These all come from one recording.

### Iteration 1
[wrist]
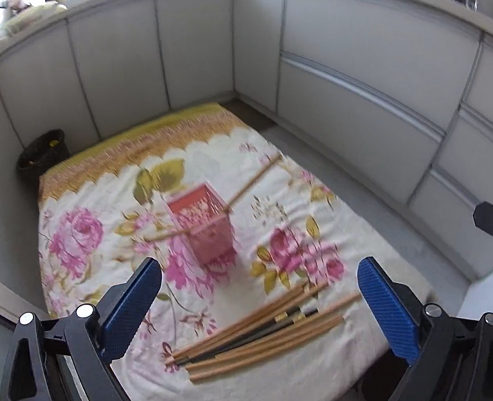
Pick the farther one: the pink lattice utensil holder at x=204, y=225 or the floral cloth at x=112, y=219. The floral cloth.
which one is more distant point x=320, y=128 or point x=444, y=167 That's point x=320, y=128.
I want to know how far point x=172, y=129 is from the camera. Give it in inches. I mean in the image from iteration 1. Maybe 25.2 in.
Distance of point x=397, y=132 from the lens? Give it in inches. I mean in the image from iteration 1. Around 25.1 in.

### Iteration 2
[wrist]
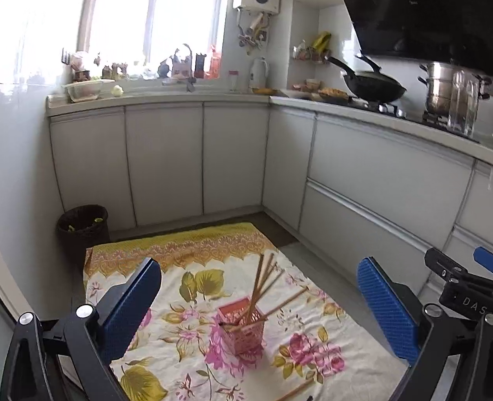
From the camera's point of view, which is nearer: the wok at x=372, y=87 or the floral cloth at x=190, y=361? Should be the floral cloth.
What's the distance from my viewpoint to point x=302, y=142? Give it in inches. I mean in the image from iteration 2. The depth is 45.3 in.
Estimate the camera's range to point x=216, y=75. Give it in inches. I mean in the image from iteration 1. Around 47.6 in.
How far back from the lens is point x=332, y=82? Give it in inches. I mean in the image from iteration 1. 29.9 in from the camera.
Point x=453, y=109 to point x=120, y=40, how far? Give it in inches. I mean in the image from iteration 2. Approximately 77.3 in.
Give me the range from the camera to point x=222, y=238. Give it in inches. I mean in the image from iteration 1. Depth: 14.4 in.
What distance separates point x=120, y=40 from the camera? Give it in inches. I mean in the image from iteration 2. The camera is 50.6 in from point x=120, y=40.
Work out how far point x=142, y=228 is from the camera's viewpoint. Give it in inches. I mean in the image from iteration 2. Close to 50.2 in.
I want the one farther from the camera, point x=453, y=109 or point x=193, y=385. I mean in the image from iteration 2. Point x=453, y=109 is deeper.
